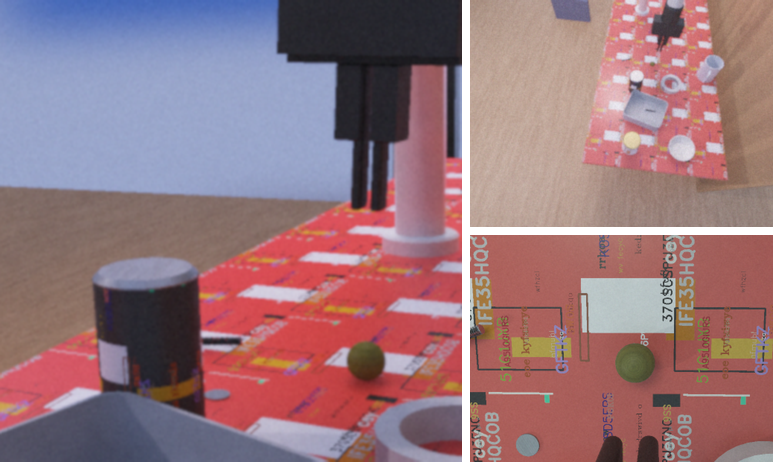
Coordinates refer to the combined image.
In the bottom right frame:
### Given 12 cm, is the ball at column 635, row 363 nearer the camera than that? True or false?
false

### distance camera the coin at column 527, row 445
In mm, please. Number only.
296

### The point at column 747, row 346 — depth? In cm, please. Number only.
26.2

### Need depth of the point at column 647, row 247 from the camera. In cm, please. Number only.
26.4

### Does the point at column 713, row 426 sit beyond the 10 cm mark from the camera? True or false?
true

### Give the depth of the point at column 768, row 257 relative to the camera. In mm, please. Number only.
252

